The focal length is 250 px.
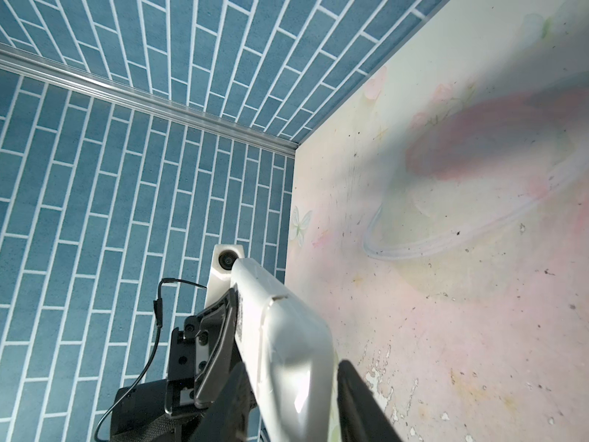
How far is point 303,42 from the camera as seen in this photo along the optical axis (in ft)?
1.46

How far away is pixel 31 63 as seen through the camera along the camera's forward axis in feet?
1.70

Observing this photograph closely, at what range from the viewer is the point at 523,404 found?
0.640ft

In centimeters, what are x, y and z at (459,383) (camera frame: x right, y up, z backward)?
(15.9, -14.7, -23.9)

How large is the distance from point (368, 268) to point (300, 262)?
22.3 centimetres

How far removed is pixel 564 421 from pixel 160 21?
0.66 metres

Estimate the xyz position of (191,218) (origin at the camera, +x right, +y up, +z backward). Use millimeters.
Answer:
(-262, 4, -624)

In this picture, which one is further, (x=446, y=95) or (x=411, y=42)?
(x=411, y=42)

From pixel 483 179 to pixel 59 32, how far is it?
714 millimetres

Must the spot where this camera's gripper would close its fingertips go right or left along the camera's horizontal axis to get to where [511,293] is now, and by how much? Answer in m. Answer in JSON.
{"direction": "right", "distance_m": 0.189}

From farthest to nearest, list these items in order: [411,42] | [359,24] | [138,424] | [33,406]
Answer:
1. [33,406]
2. [359,24]
3. [411,42]
4. [138,424]

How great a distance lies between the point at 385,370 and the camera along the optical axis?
31.6cm

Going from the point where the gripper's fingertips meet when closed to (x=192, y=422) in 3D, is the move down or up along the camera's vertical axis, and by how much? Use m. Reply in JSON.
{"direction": "down", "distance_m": 0.115}

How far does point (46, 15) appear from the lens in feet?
1.42

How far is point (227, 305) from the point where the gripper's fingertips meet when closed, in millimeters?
85

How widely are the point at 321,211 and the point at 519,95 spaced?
341 mm

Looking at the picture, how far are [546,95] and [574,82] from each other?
0.02 m

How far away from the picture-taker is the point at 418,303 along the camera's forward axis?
11.55 inches

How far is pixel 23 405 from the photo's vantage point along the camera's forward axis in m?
0.44

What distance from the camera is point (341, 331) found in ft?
1.34

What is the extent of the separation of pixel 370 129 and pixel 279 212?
37.1cm

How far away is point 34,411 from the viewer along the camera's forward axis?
0.45 meters

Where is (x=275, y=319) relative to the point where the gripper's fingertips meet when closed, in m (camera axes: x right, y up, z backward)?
(-0.004, 0.018, -0.005)

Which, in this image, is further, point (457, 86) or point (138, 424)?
point (457, 86)

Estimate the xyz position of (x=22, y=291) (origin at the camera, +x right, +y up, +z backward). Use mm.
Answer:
(-533, -129, -468)

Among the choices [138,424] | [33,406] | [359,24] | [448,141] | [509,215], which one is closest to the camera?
[138,424]

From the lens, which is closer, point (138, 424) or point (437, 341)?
point (138, 424)
